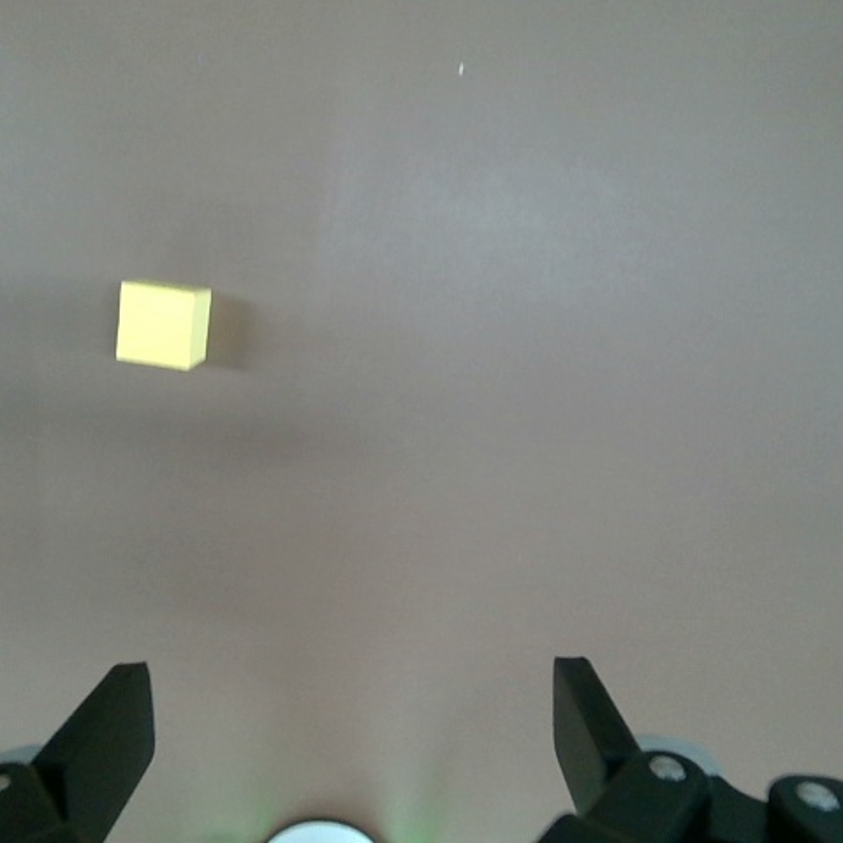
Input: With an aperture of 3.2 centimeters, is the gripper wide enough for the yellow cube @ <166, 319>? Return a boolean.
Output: False
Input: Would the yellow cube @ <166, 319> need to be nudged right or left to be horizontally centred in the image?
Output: right
